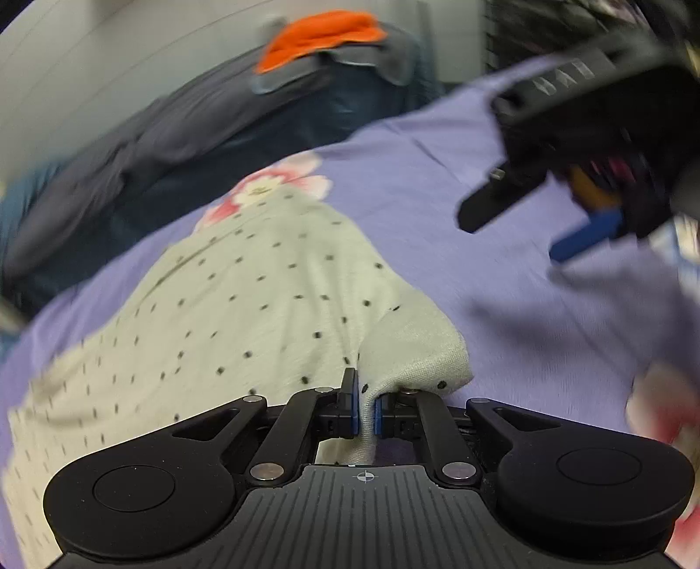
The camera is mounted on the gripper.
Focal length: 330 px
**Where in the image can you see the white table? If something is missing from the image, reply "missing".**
missing

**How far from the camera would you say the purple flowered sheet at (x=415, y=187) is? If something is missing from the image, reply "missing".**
27.5 cm.

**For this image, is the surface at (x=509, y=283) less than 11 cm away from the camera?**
Nope.

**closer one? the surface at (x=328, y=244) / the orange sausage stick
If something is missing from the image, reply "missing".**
missing

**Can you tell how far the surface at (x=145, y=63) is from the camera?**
82.1 cm.

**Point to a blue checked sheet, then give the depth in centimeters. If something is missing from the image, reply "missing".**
missing

